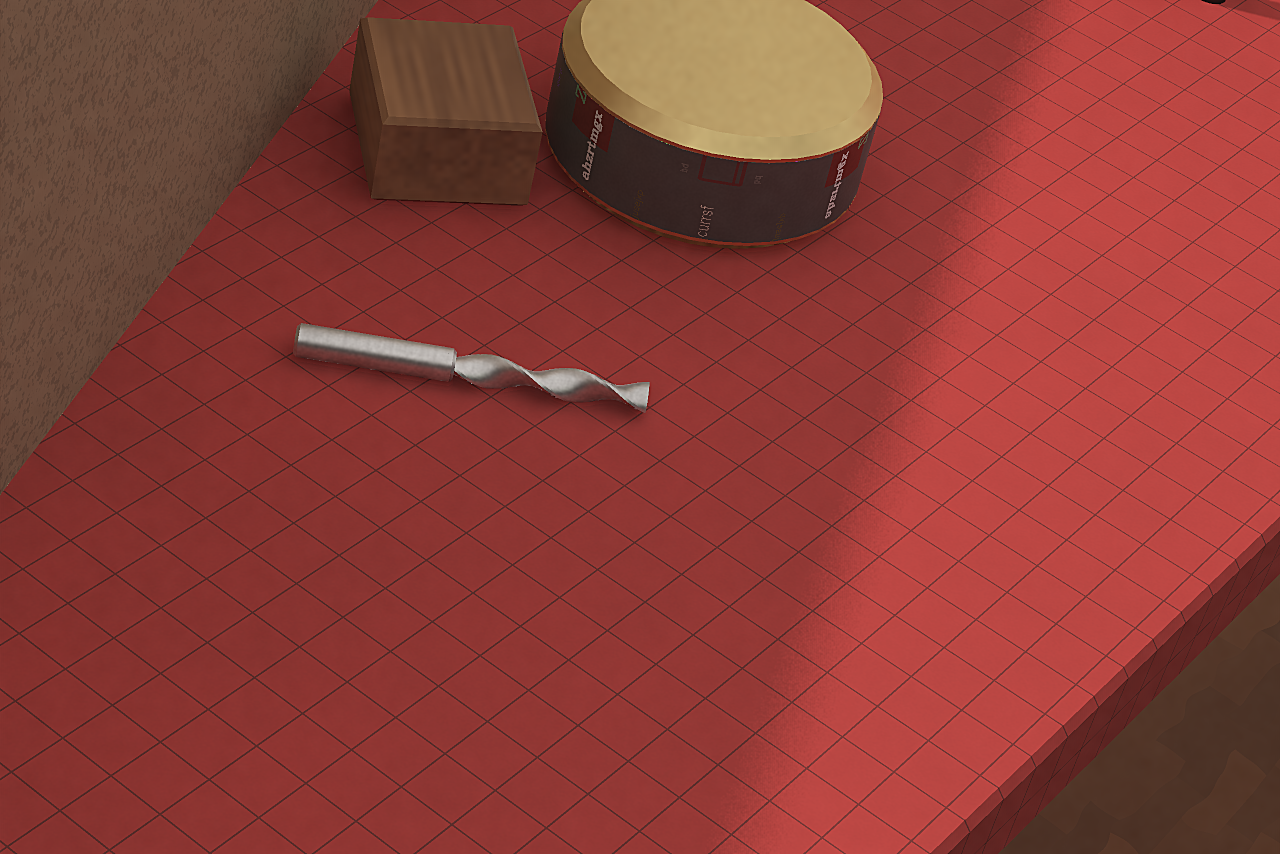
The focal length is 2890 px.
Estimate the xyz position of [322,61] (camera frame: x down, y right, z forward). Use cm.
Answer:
(-9.7, -8.4, 76.3)

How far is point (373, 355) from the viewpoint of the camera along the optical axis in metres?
0.671

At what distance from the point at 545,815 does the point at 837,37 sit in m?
0.267

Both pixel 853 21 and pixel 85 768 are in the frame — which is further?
pixel 853 21

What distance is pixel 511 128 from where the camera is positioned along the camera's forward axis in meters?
0.720

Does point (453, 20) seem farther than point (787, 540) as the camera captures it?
Yes

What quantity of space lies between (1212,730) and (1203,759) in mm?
27

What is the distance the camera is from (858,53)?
2.490ft

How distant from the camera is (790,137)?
2.370ft

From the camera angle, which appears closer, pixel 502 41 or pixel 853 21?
pixel 502 41

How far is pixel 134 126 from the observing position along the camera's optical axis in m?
0.627

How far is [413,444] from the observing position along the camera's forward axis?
2.163 ft

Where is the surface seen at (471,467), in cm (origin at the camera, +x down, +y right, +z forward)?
(0.9, -3.8, 65.7)

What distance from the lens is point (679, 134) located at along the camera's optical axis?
0.718 m

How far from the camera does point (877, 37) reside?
0.836 m

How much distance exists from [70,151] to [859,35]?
0.308 m
